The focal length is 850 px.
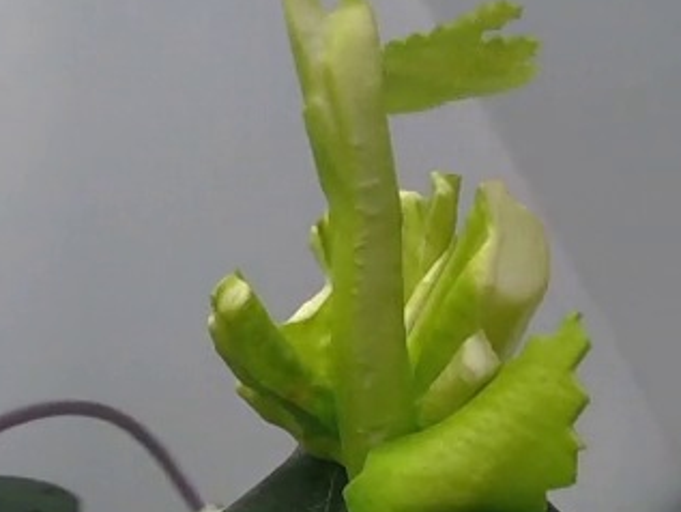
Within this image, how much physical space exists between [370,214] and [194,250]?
655 millimetres

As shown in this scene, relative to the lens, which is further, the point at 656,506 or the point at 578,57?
the point at 656,506

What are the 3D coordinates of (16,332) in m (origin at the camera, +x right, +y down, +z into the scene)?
(-0.253, 0.061, 0.695)

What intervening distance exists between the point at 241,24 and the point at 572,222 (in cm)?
37.2

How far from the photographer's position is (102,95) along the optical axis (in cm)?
73.0

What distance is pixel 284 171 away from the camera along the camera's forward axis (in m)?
0.780

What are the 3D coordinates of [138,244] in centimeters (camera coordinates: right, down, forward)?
(-16.6, -0.9, 73.1)

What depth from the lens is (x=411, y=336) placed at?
4.31 inches

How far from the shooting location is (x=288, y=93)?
78.7 cm

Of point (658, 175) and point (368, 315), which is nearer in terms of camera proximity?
point (368, 315)

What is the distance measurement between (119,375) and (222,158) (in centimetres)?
20.5

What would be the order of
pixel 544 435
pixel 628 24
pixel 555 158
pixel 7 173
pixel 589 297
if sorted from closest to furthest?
1. pixel 544 435
2. pixel 628 24
3. pixel 7 173
4. pixel 555 158
5. pixel 589 297

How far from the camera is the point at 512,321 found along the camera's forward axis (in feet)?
0.350

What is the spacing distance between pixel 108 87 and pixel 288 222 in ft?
0.613

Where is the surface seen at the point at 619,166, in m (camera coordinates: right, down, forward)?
(0.253, -0.081, 0.744)

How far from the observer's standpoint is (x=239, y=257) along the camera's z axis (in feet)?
2.497

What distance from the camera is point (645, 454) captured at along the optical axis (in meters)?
0.898

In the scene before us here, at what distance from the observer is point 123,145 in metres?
0.733

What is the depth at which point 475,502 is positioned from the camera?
8.8 cm

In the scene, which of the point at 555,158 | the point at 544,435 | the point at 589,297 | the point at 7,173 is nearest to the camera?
the point at 544,435

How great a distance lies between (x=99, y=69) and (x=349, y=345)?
0.676m

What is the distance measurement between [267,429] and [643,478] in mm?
433

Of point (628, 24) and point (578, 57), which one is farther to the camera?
point (578, 57)
